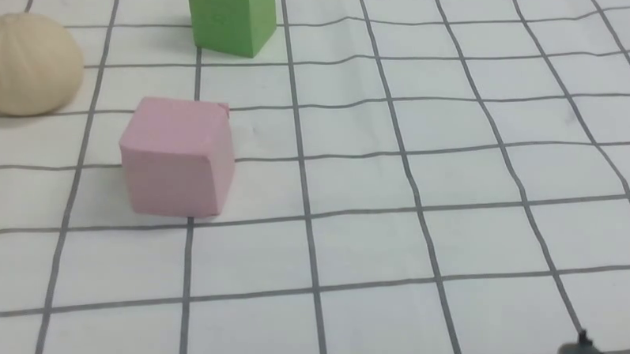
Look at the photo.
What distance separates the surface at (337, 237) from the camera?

Close to 29.2 cm.

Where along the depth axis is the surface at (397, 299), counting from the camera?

Somewhere near 26.6 cm.

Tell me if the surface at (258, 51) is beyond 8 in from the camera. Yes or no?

yes

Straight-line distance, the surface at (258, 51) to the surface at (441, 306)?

About 19.9 cm apart.

